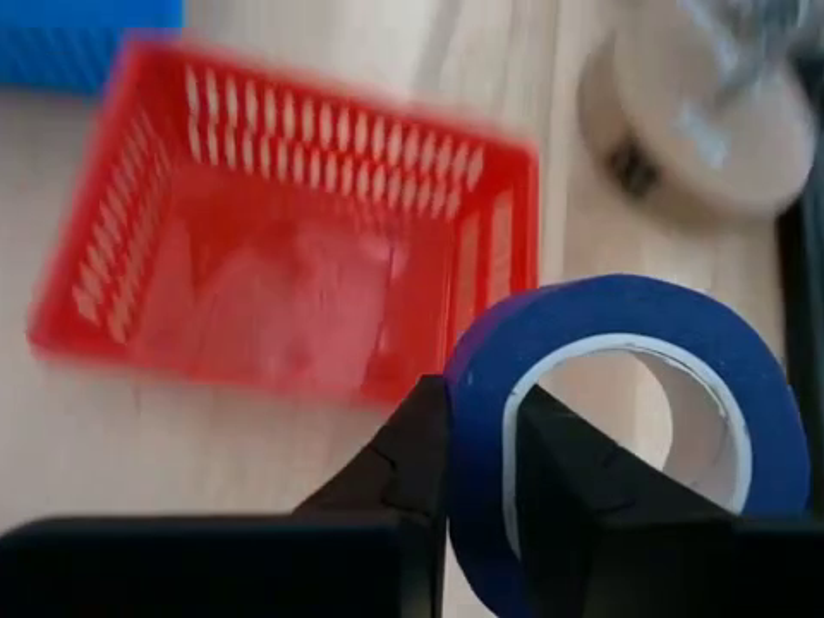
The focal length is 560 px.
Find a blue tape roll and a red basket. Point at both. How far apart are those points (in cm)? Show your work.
Blue tape roll: pixel (618, 311), depth ≈ 9.7 cm
Red basket: pixel (301, 232), depth ≈ 23.9 cm
Difference across the image ≈ 9.3 cm
Depth difference = 23.9 - 9.7 = 14.2 cm
Distance = √(difference across the image² + depth difference²) = √(9.3² + 14.2²) = 17.0 cm
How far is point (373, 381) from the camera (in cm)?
23.0
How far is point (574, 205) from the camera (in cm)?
29.2
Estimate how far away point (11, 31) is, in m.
0.182
